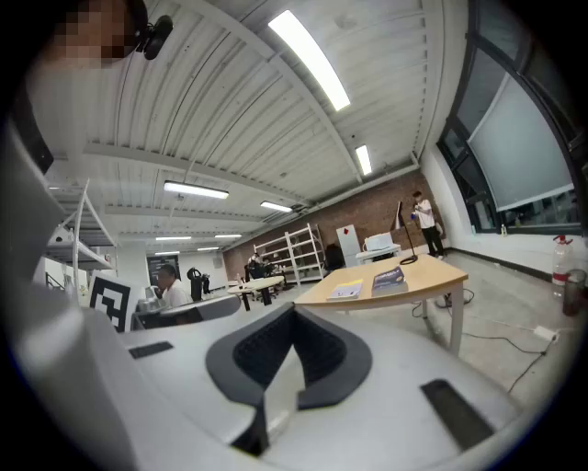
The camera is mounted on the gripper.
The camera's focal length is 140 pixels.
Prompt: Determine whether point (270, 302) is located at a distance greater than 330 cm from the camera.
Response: no

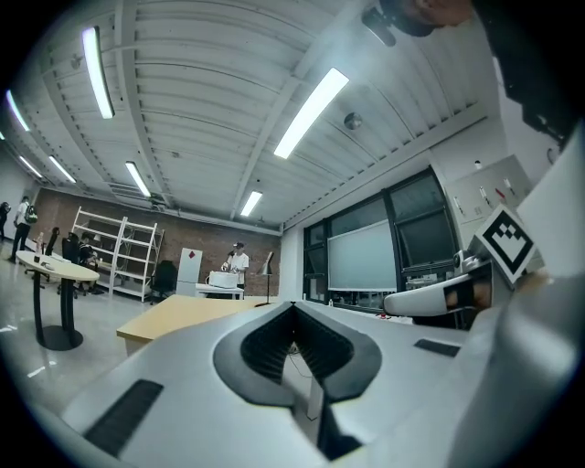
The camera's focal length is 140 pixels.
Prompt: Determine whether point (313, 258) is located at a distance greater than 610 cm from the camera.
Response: no

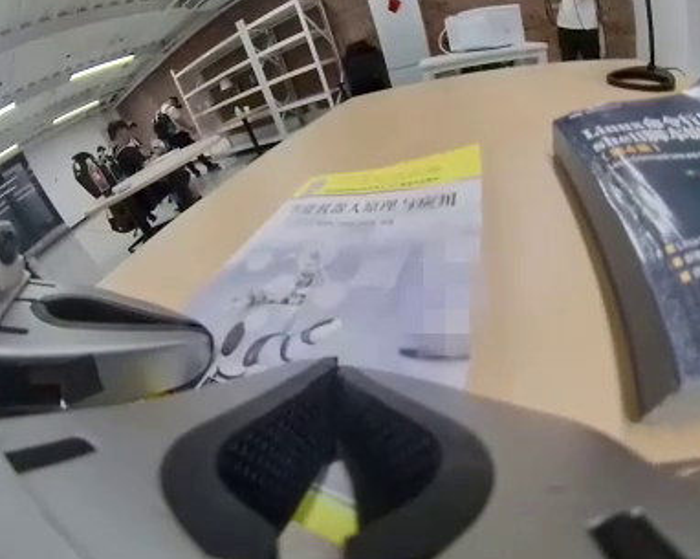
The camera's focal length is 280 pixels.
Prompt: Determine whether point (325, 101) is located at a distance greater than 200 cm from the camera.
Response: yes

